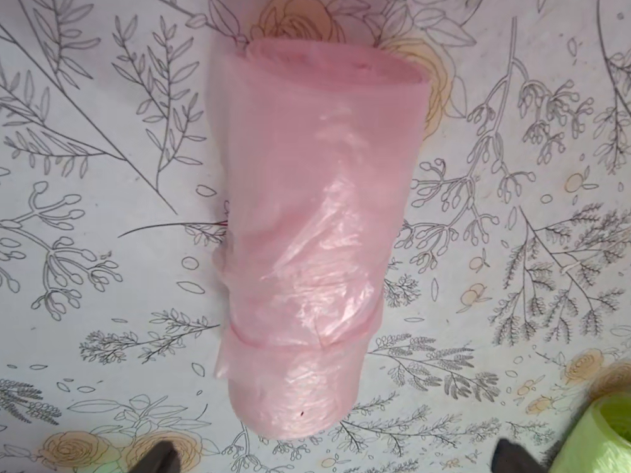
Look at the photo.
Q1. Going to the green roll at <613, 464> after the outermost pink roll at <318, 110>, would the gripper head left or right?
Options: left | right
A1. right

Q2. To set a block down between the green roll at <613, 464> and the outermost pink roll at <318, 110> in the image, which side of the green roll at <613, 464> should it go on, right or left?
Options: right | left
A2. left

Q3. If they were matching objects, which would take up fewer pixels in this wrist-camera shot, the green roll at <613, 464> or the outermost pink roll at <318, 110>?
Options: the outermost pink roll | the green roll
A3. the green roll

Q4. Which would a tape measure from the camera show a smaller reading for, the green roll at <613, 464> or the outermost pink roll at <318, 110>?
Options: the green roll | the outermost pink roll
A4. the outermost pink roll

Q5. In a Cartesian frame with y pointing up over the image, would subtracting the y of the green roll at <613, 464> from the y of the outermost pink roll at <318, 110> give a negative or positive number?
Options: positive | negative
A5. positive

